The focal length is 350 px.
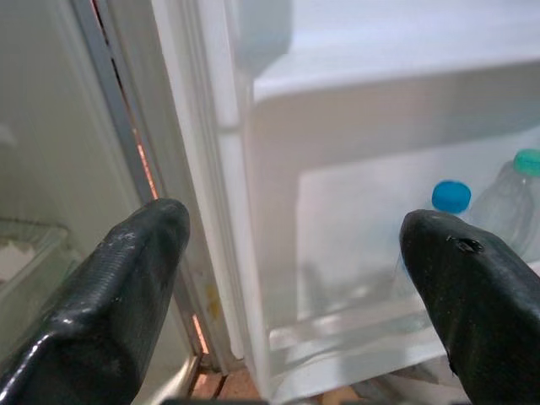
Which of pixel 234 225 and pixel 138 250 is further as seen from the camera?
pixel 234 225

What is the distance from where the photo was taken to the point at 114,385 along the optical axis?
0.206 ft

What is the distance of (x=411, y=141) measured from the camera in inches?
11.95

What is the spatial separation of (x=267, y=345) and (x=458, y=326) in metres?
0.257

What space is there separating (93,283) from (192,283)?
31.6cm

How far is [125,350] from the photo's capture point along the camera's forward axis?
0.206 ft

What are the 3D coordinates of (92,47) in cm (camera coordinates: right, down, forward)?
(-12.3, -10.3, 22.8)

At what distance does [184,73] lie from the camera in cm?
20.0

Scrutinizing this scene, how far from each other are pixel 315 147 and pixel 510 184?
0.697ft

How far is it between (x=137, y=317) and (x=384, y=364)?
36.2cm

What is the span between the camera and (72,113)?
259 millimetres

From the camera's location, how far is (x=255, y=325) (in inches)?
10.96

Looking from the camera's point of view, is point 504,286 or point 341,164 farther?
point 341,164

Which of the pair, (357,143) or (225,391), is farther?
(225,391)

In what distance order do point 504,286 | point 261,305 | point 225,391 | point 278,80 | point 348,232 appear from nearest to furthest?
point 504,286 < point 278,80 < point 261,305 < point 348,232 < point 225,391

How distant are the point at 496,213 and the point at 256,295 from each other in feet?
0.908

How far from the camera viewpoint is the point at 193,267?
1.129 ft

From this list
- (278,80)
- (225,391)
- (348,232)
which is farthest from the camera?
(225,391)

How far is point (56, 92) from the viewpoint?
9.85 inches

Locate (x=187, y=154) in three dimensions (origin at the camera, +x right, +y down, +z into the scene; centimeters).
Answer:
(-6.2, -3.3, 24.6)

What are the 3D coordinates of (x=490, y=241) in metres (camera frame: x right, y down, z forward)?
(0.046, 0.009, 0.072)

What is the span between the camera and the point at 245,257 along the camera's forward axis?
234 mm

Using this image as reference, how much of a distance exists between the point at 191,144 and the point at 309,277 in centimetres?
21.5
